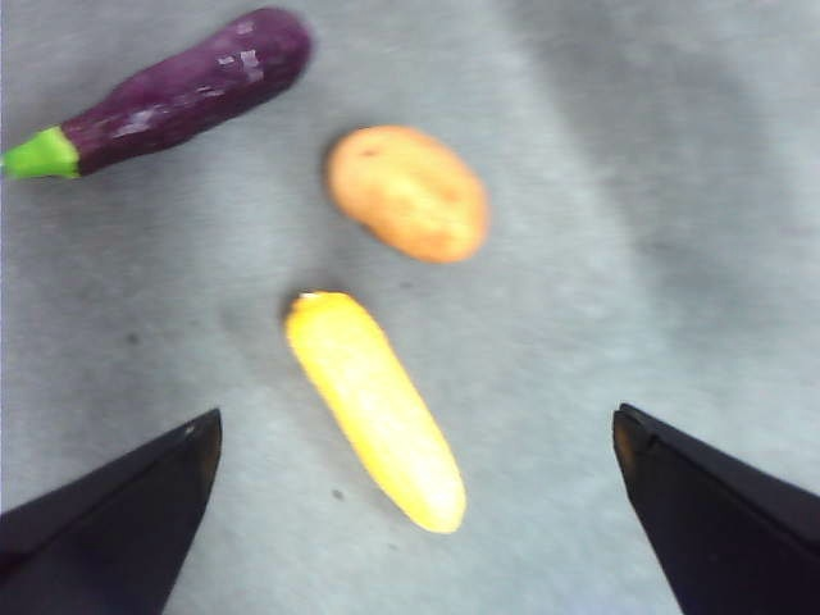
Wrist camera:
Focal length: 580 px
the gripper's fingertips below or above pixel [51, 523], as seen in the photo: above
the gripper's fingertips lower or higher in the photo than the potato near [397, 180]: lower
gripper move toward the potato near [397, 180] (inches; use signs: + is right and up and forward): [-0.4, 1.1, 7.5]
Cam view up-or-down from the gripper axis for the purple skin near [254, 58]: up
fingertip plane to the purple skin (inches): 8.5
